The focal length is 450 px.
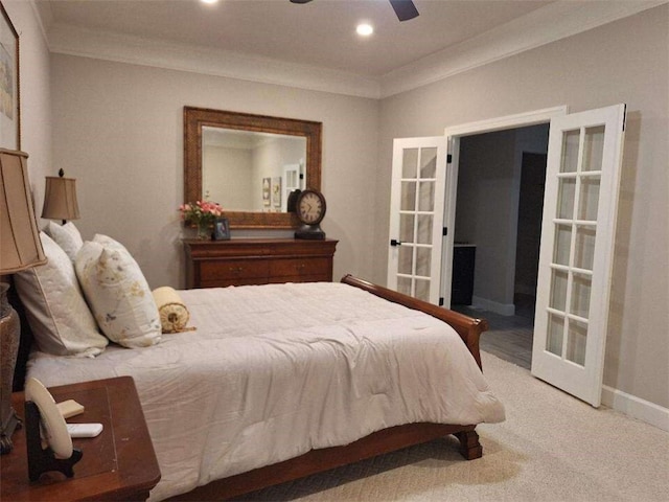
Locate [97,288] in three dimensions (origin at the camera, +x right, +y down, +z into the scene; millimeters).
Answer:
(-973, 153, 1834)

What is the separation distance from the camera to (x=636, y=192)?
9.53 ft

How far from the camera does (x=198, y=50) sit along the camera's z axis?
436 cm

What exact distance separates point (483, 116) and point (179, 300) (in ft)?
10.2

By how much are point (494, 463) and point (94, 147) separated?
4113 mm

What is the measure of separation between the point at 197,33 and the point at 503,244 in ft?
13.8

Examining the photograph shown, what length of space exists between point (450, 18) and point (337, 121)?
1949mm

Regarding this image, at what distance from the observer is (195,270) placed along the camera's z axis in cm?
422

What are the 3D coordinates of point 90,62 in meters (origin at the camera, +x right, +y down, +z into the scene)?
(-2.21, -1.71, 4.04)

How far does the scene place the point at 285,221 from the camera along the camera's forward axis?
5031 mm

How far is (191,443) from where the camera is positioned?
1702 millimetres

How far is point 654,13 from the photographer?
2762mm

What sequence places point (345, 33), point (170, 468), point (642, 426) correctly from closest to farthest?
point (170, 468), point (642, 426), point (345, 33)

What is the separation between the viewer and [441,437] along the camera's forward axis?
8.30 ft

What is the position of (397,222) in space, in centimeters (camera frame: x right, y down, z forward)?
(67, -31, 475)

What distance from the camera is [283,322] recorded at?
7.69 feet

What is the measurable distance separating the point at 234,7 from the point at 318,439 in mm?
3150

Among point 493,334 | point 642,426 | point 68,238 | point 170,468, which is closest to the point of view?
point 170,468

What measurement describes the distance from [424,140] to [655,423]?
9.77 ft

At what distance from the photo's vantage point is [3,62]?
209cm

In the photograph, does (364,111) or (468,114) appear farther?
(364,111)

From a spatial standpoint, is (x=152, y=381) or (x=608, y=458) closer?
(x=152, y=381)
